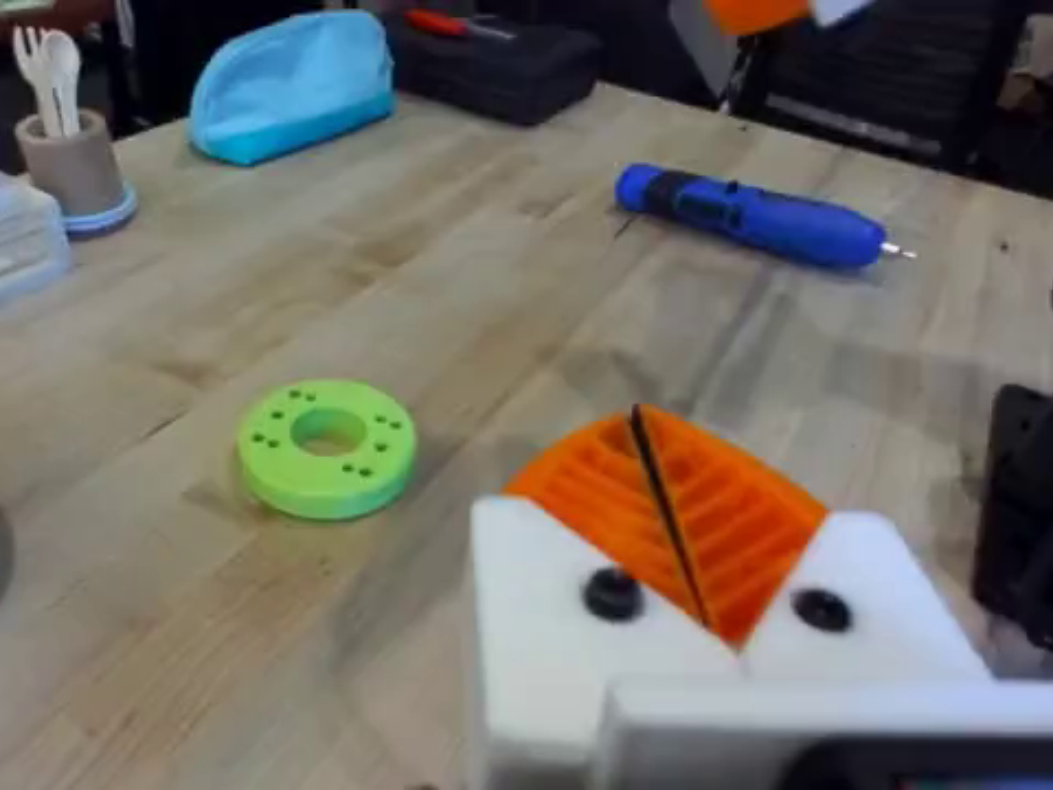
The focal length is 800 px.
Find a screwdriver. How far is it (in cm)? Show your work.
Location: (746, 216)
Opposite edges: (614, 187), (911, 256)
Size in the image = √((911 − 614)² + (256 − 187)²) = 305 px
Physical size ≈ 24.5 cm
Depth = focal length × physical size / size in the image = 800 × 24.5 / 305 = 64.3 cm
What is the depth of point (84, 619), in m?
0.327
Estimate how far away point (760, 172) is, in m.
0.763
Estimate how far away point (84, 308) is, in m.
0.500
